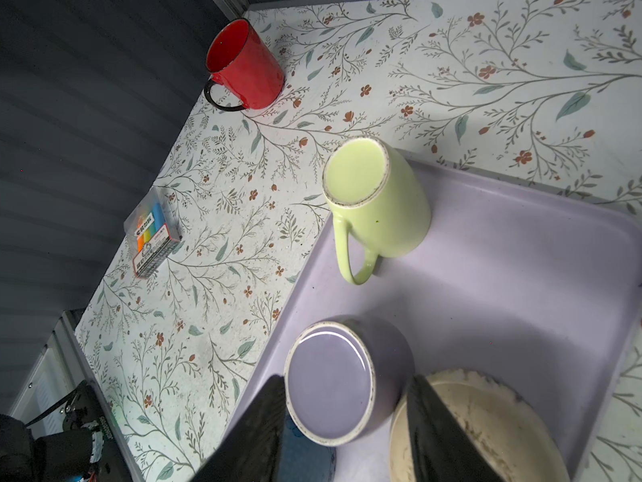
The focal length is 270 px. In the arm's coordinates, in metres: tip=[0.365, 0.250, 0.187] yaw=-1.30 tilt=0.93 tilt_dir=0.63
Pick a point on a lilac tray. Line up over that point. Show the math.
Lilac tray: at (517, 295)
Going straight down, the gripper lands at: (426, 364)
Offset right in the image: about 0.080 m
Offset up in the image: about 0.050 m
Image right, in the arm's axes = (cos(yaw), sin(yaw)) = (cos(-1.30), sin(-1.30)) = (0.267, -0.964)
Image up, in the arm's axes = (-sin(yaw), cos(yaw)) = (0.964, 0.267)
Move = offset right * image right + offset up * image up = 0.080 * (0.267, -0.964) + 0.050 * (0.964, 0.267) = (0.070, -0.064) m
New position = tip + move = (0.365, 0.250) + (0.070, -0.064) = (0.435, 0.186) m
Length of the move = sqrt(0.070^2 + (-0.064)^2) = 0.095 m
Lined up before moving (within 0.02 m)? 0.095 >= 0.02, so no
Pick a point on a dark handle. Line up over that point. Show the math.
Dark handle: at (209, 84)
Going straight down, the gripper lands at: (426, 364)
Offset right in the image: about -0.260 m
Offset up in the image: about 0.352 m
Image right, in the arm's axes = (cos(yaw), sin(yaw)) = (cos(-1.30), sin(-1.30)) = (0.267, -0.964)
Image up, in the arm's axes = (-sin(yaw), cos(yaw)) = (0.964, 0.267)
Move = offset right * image right + offset up * image up = -0.260 * (0.267, -0.964) + 0.352 * (0.964, 0.267) = (0.270, 0.345) m
New position = tip + move = (0.365, 0.250) + (0.270, 0.345) = (0.635, 0.595) m
Length of the move = sqrt(0.270^2 + 0.345^2) = 0.438 m
Lined up before moving (within 0.02 m)? 0.438 >= 0.02, so no
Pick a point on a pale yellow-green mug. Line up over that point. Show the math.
Pale yellow-green mug: at (372, 189)
Going straight down, the gripper lands at: (426, 364)
Offset right in the image: about -0.009 m
Offset up in the image: about 0.111 m
Image right, in the arm's axes = (cos(yaw), sin(yaw)) = (cos(-1.30), sin(-1.30)) = (0.267, -0.964)
Image up, in the arm's axes = (-sin(yaw), cos(yaw)) = (0.964, 0.267)
Move = offset right * image right + offset up * image up = -0.009 * (0.267, -0.964) + 0.111 * (0.964, 0.267) = (0.105, 0.038) m
New position = tip + move = (0.365, 0.250) + (0.105, 0.038) = (0.470, 0.288) m
Length of the move = sqrt(0.105^2 + 0.038^2) = 0.112 m
Lined up before moving (within 0.02 m)? 0.112 >= 0.02, so no
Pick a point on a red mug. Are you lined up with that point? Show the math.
Red mug: at (241, 64)
Going straight down, the gripper lands at: (426, 364)
Offset right in the image: about -0.201 m
Offset up in the image: about 0.362 m
Image right, in the arm's axes = (cos(yaw), sin(yaw)) = (cos(-1.30), sin(-1.30)) = (0.267, -0.964)
Image up, in the arm's axes = (-sin(yaw), cos(yaw)) = (0.964, 0.267)
Move = offset right * image right + offset up * image up = -0.201 * (0.267, -0.964) + 0.362 * (0.964, 0.267) = (0.295, 0.290) m
New position = tip + move = (0.365, 0.250) + (0.295, 0.290) = (0.660, 0.540) m
Length of the move = sqrt(0.295^2 + 0.290^2) = 0.414 m
Lined up (within 0.02 m)? 0.414 >= 0.02, so no
